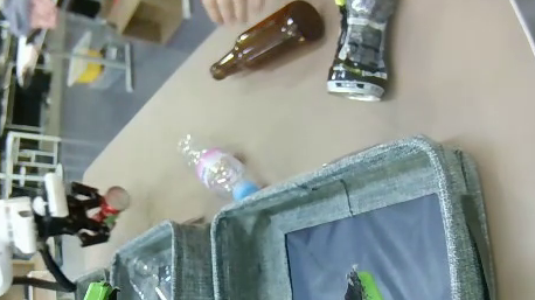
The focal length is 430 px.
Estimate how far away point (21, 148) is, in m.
5.21
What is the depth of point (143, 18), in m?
2.81
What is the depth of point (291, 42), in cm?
47.7
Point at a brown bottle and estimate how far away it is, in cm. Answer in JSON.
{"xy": [265, 34], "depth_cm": 48.6}
